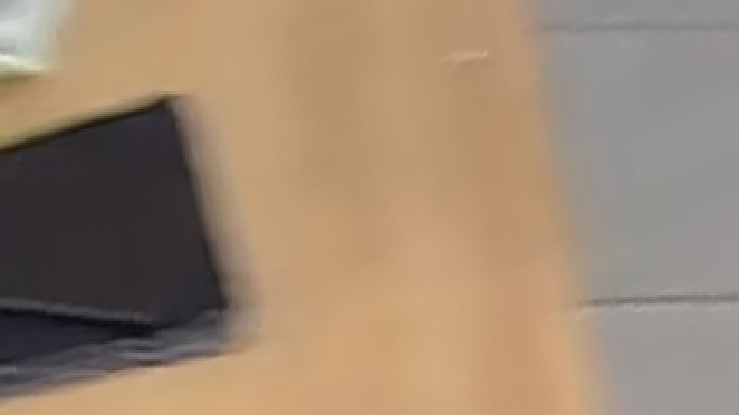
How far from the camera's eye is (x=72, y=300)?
694 millimetres

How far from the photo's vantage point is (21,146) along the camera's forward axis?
74.9 cm

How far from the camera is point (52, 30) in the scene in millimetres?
791

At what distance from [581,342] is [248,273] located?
14.7 centimetres

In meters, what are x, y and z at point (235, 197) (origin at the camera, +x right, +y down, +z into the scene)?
(-0.060, -0.004, 0.740)

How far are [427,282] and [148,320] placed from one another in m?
0.124

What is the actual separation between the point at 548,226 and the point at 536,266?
0.98 inches

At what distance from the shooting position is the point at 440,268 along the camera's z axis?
74.0cm

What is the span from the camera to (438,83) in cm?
81.0

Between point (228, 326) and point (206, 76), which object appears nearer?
point (228, 326)

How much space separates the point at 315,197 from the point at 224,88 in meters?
0.077

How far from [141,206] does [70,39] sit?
116 millimetres

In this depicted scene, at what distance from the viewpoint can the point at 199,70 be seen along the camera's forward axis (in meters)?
0.791

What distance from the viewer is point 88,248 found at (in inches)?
27.76

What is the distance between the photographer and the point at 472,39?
0.827m

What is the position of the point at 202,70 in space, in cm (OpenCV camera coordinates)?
(-8.0, -6.5, 79.1)

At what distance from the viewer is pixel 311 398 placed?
68.8 cm

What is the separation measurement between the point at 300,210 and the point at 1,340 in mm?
145

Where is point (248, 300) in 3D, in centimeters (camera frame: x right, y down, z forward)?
(-5.1, 3.9, 70.9)

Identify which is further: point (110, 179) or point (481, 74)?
point (481, 74)

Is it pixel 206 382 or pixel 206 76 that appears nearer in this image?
pixel 206 382
